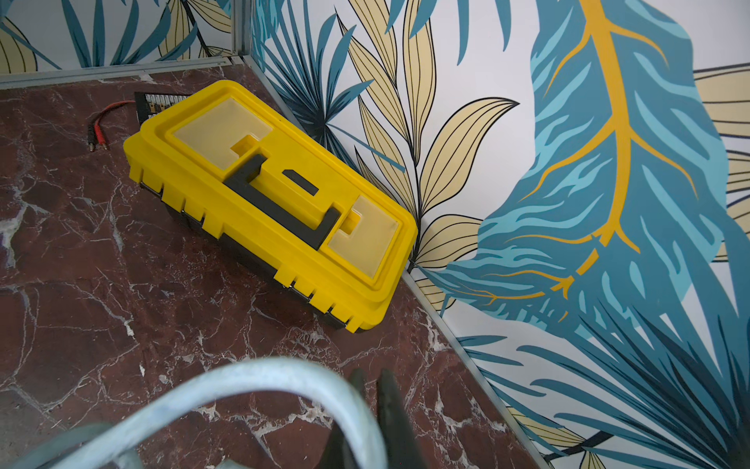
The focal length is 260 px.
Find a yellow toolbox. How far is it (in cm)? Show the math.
Location: (230, 165)
Endpoints: (159, 113), (394, 289)
Size in pixels = √((394 − 159)² + (289 − 113)²) = 294 px
True size ≈ 33.4 cm
Distance = focal length × true size ÷ size in pixels = 260 × 33.4 ÷ 294 = 29.5 cm
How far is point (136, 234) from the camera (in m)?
0.398
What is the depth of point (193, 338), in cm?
37.4
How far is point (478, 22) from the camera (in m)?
0.320
